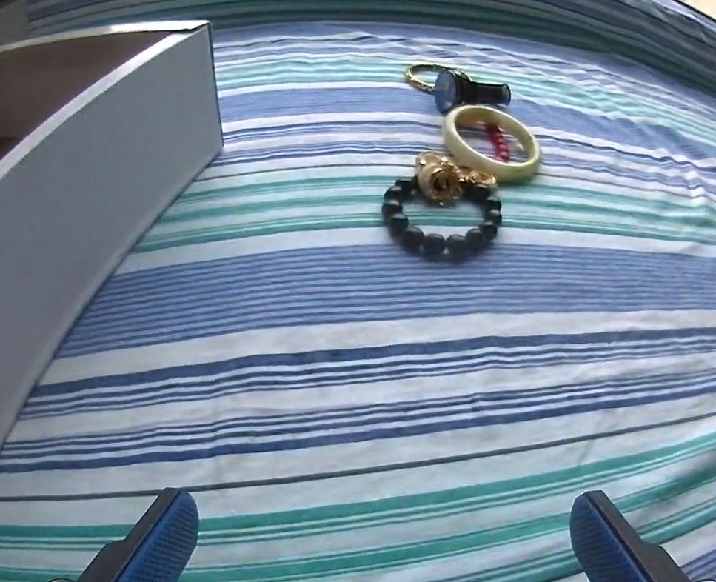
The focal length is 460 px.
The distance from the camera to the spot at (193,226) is 0.264 m.
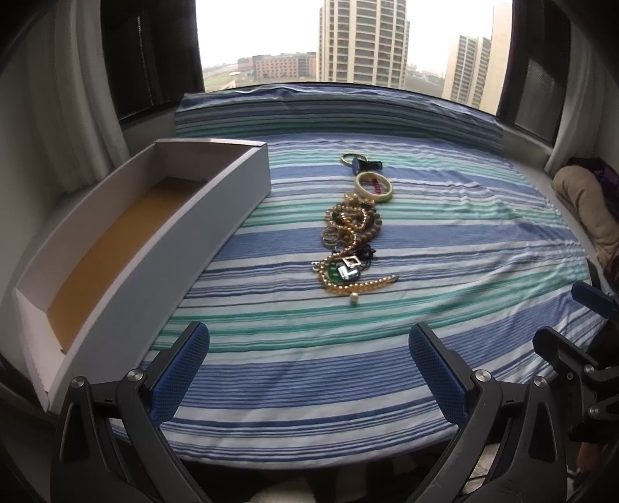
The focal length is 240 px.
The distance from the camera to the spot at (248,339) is 0.256 m.
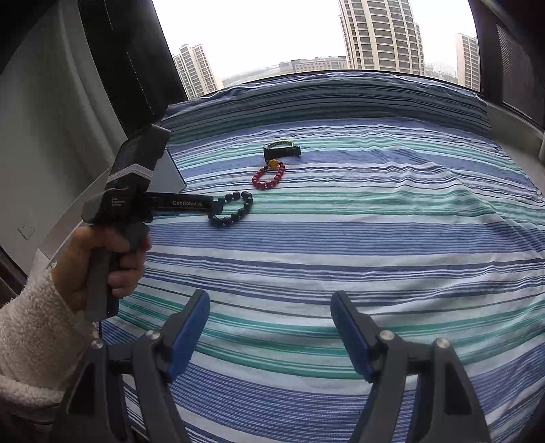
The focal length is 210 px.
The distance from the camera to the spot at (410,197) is 0.257 m.
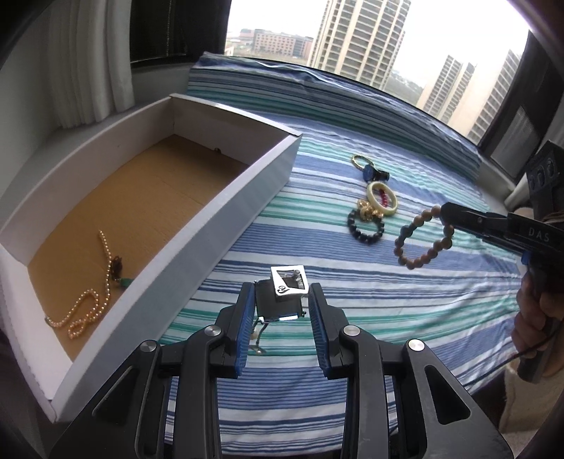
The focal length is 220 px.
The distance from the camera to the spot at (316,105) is 0.565 m.
